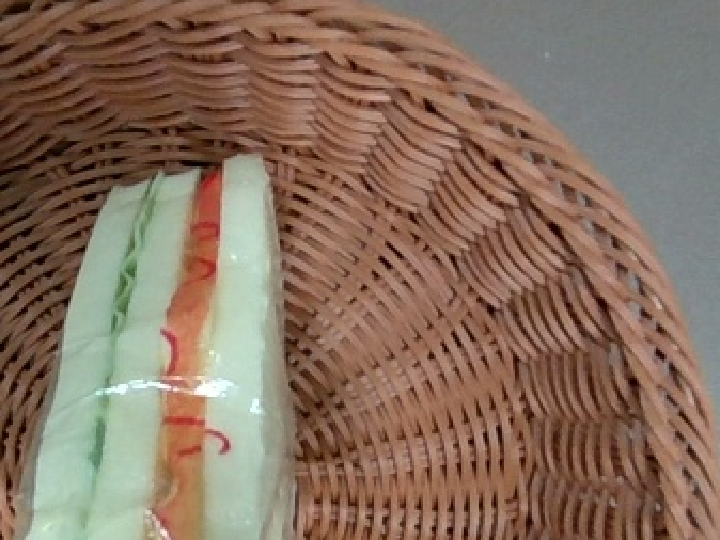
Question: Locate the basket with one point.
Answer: [496, 327]

